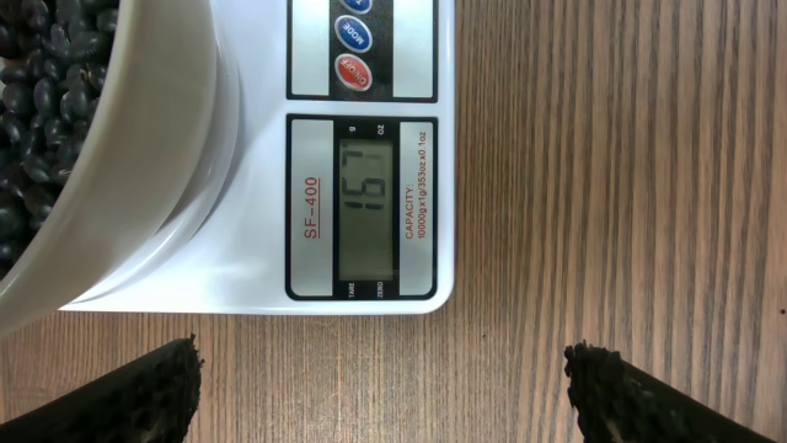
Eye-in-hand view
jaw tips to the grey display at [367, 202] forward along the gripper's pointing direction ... 65 mm.
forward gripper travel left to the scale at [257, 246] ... 56 mm.
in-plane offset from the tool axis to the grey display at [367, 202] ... Left: 10 mm / up: 14 mm.
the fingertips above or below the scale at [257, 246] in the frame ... Below.
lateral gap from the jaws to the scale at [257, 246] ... Left: 49 mm.
